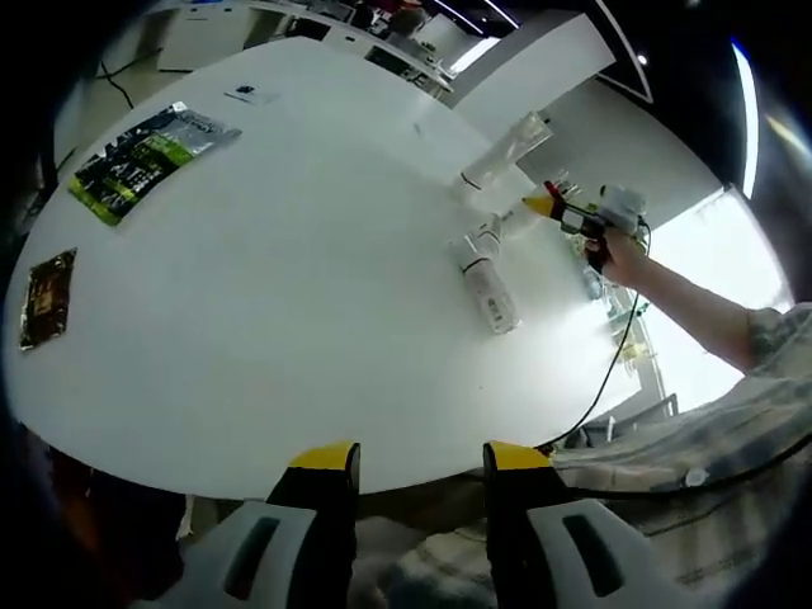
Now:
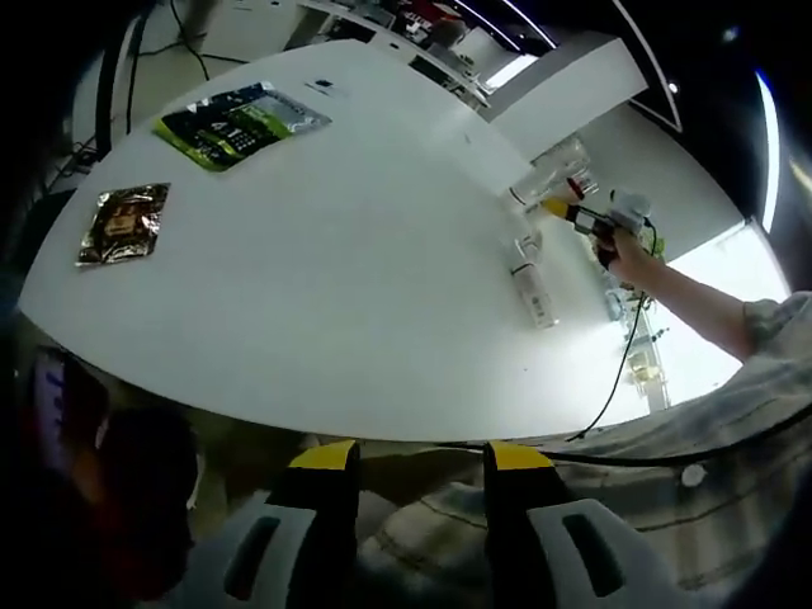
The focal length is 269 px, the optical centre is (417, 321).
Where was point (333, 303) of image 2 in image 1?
[223, 358]
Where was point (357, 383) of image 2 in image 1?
[258, 446]
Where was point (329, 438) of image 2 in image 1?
[240, 504]
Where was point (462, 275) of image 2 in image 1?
[393, 288]
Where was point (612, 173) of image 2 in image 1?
[581, 149]
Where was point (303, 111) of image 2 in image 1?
[211, 127]
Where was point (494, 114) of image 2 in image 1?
[457, 99]
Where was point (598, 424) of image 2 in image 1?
[582, 421]
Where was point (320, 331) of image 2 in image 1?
[211, 393]
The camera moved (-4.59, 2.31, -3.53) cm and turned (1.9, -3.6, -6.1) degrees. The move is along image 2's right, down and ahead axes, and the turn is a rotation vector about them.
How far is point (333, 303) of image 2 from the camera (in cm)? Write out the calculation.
In image 1: (223, 358)
Lens distortion: too large to triangulate
Estimated depth ≈ 15.4 cm
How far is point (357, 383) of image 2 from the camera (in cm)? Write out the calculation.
In image 1: (258, 446)
Lens distortion: too large to triangulate
Estimated depth ≈ 14.5 cm
